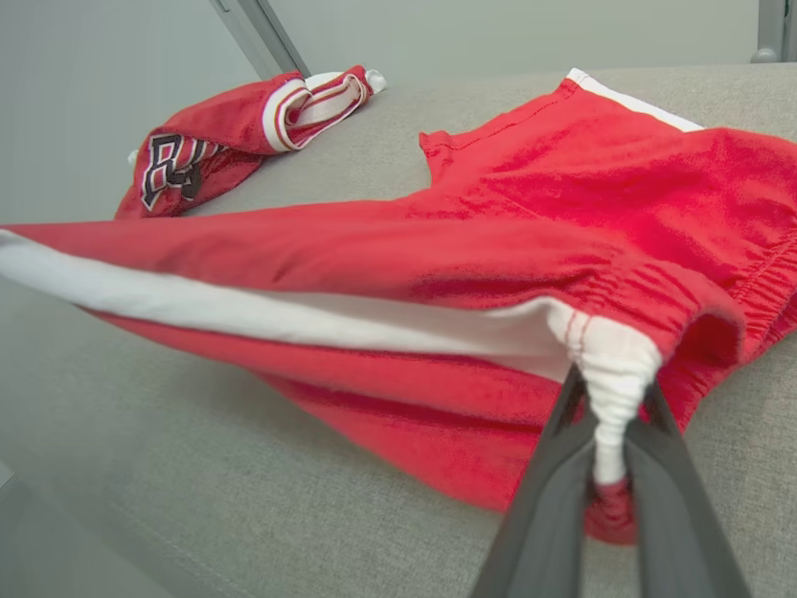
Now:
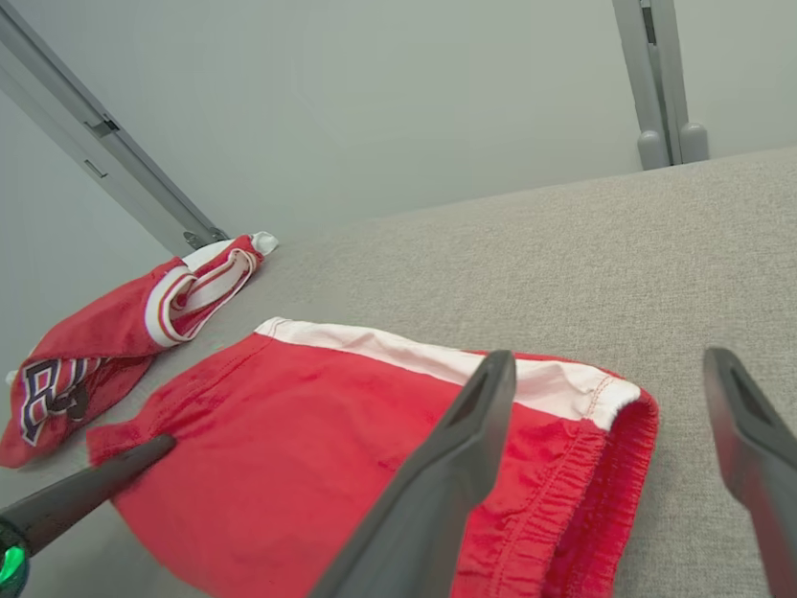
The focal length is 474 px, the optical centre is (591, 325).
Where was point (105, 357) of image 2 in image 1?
[223, 146]
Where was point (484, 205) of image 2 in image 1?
[594, 72]
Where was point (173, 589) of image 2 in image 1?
hidden
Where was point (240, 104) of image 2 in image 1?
out of view
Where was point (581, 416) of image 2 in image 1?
hidden
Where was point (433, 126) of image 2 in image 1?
[545, 10]
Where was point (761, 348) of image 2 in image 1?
out of view
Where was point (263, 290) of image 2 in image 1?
[370, 120]
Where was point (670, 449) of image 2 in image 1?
hidden
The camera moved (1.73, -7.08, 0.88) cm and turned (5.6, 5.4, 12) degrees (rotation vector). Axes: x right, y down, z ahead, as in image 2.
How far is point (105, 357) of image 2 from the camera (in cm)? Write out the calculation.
In image 1: (223, 146)
Lens distortion: too large to triangulate
Estimated depth: about 37.6 cm
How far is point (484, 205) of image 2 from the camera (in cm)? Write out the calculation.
In image 1: (594, 72)
Lens distortion: small
Corrected for the turn = (594, 72) rotated by (-5.6, -5.4, -12) degrees = (504, 136)
Disparity in y = 136 - 205 = -69 px
Pixels from centre = 136 - 325 = -189 px
Depth = (focal length * move down - pixels from centre * move ahead) / disparity = (474 * (-7.08) - (-189) * 0.88) / (-69) = (-3355.92 - (-166.32)) / (-69) = -3189.6 / (-69) = 46.2 cm
